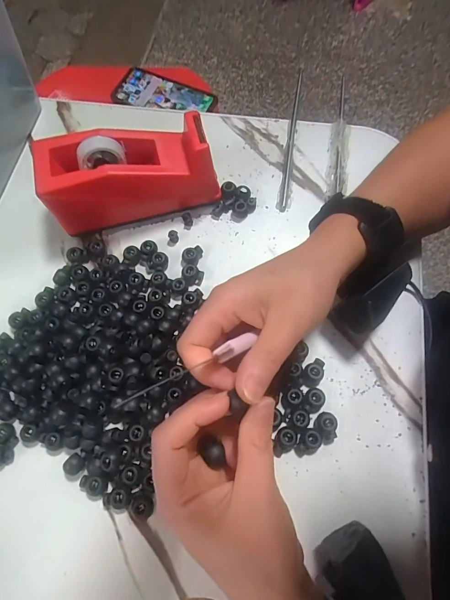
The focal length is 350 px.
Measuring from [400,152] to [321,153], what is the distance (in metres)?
0.091

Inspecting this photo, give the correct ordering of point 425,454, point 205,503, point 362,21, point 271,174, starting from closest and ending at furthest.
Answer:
1. point 205,503
2. point 425,454
3. point 271,174
4. point 362,21

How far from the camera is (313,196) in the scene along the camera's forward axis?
0.347 meters

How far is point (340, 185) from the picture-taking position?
0.349 meters

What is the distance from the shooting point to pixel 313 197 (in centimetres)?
34.7

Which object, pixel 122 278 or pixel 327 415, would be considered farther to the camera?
pixel 122 278

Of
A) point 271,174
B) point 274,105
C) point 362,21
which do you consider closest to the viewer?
point 271,174

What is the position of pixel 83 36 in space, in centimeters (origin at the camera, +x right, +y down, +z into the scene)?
(-52.0, -97.1, 129.9)

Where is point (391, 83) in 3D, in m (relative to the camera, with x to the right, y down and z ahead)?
(0.662, -0.862, 1.401)

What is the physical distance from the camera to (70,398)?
0.890 ft

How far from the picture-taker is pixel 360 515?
25.5cm

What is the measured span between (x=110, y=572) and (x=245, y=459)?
0.152 metres

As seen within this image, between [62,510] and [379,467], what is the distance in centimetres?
23.9

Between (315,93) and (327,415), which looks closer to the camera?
(327,415)

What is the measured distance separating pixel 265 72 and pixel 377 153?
1.246 metres

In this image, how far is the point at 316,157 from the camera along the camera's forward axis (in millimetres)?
364

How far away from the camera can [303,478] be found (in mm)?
264

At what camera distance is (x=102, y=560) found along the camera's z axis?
9.81 inches

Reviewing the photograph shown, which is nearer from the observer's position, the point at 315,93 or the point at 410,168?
the point at 410,168

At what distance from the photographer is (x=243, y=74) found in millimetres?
1326

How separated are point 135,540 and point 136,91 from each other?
24.05 inches

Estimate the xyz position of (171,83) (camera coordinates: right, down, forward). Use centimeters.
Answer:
(-8.8, -35.7, 58.0)

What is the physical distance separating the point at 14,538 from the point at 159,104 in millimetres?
584
